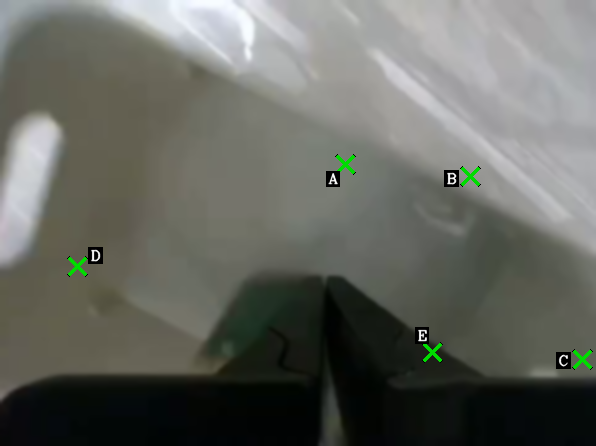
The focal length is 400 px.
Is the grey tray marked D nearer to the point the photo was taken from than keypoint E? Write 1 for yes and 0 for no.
0

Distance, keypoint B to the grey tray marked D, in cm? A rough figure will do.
20

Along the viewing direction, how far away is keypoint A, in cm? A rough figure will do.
18

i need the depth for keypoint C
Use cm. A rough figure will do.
18

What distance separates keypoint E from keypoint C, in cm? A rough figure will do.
17

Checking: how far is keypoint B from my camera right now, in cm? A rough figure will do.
17

